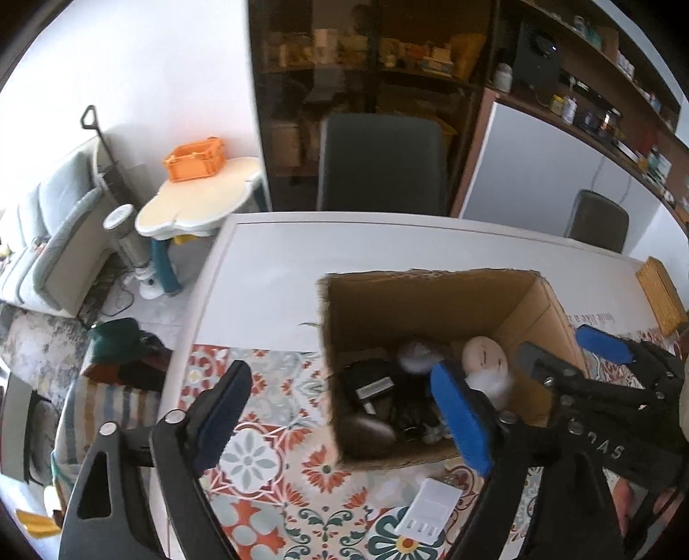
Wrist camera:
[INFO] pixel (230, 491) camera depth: 22.1cm
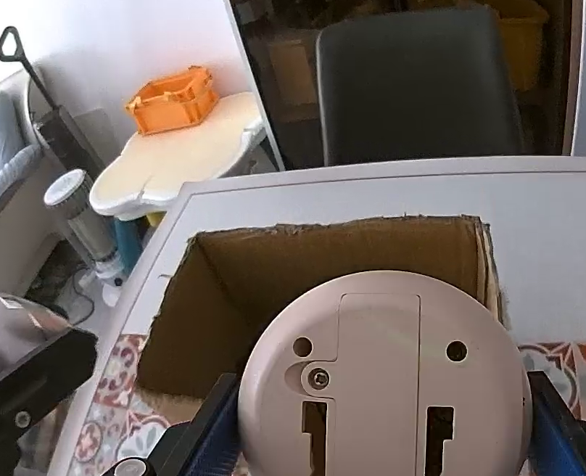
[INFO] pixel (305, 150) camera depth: 138.5cm
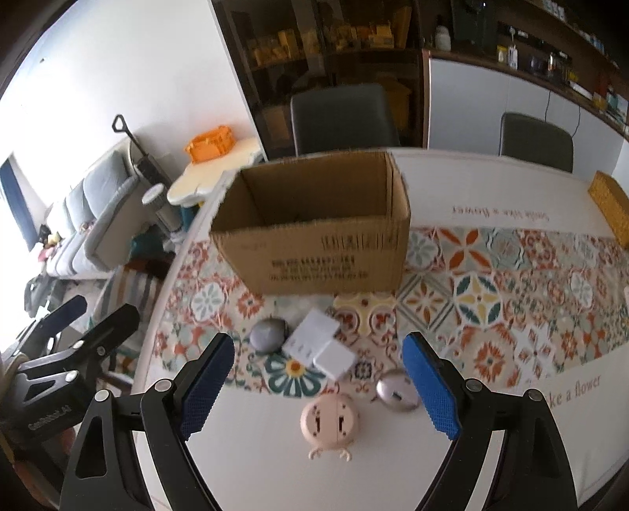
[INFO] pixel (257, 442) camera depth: 25.8cm
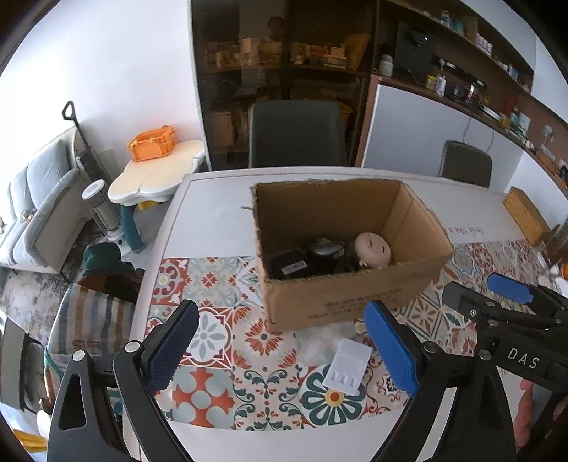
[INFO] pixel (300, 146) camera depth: 81.0cm
